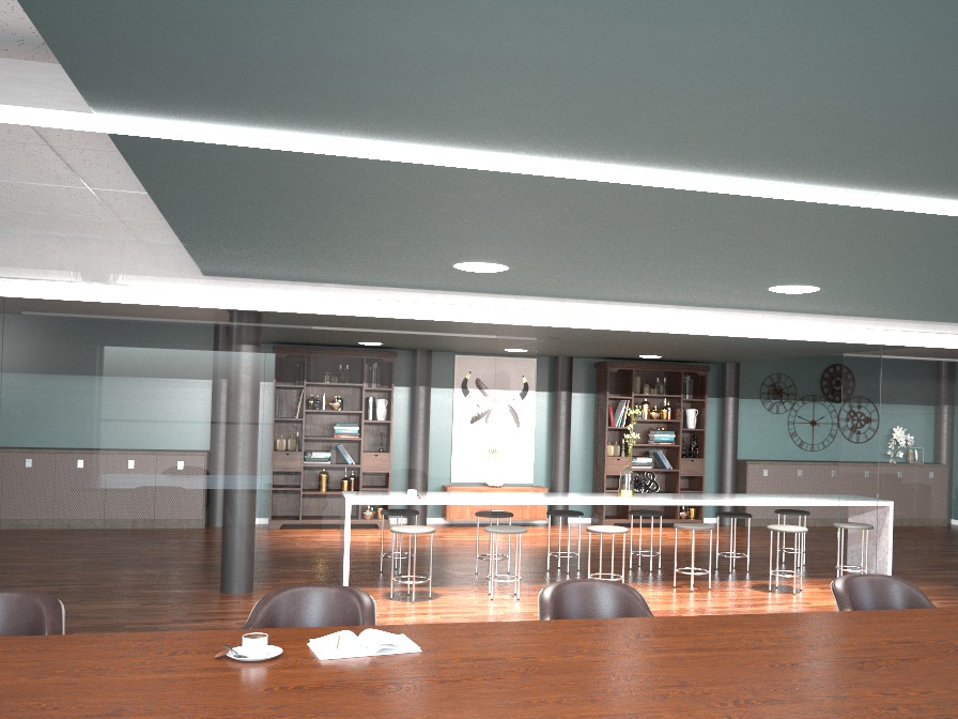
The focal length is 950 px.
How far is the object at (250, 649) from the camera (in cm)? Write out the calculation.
Edge pixels: (225, 654), (282, 649)
Real size ≈ 15.5 cm
Apparent size = √((282 − 225)² + (654 − 649)²) = 57 px
Depth = focal length × real size ÷ apparent size = 950 × 15.5 ÷ 57 = 258.3 cm
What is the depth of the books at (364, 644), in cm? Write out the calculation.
Edge pixels: (308, 647), (410, 639)
Real size ≈ 28.8 cm
Apparent size = √((410 − 308)² + (647 − 639)²) = 102 px
Depth = focal length × real size ÷ apparent size = 950 × 28.8 ÷ 102 = 268.2 cm
